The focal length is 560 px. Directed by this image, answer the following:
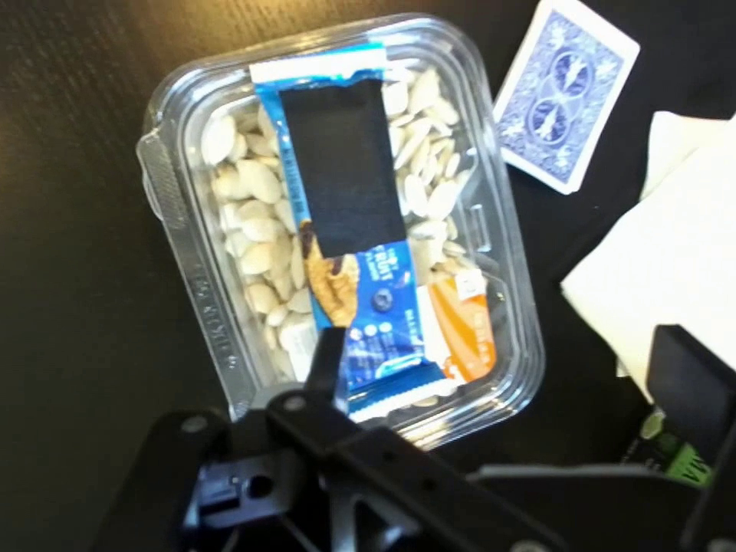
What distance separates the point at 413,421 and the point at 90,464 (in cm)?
16.5

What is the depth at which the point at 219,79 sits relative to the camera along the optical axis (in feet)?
0.699

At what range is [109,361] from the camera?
0.282 meters

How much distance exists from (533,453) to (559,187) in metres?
0.167

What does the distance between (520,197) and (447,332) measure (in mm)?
112

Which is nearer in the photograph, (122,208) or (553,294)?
(122,208)

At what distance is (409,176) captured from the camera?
0.246 meters

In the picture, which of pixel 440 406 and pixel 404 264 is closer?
pixel 404 264

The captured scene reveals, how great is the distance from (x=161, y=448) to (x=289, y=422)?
0.023 m

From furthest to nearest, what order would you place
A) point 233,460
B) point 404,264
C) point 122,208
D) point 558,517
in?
point 122,208
point 404,264
point 233,460
point 558,517

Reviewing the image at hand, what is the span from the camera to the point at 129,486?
0.092 m

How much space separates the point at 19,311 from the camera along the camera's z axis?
0.270 m

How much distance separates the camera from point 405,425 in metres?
0.252

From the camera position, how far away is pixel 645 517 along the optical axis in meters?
0.083

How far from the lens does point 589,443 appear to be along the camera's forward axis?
1.180 feet

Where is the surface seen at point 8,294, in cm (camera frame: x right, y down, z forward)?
(-16.5, 0.8, 26.8)

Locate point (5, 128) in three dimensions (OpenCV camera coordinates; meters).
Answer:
(-0.160, -0.065, 0.257)

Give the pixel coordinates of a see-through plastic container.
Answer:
(514, 306)

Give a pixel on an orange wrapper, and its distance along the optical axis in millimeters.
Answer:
[467,326], 253 millimeters
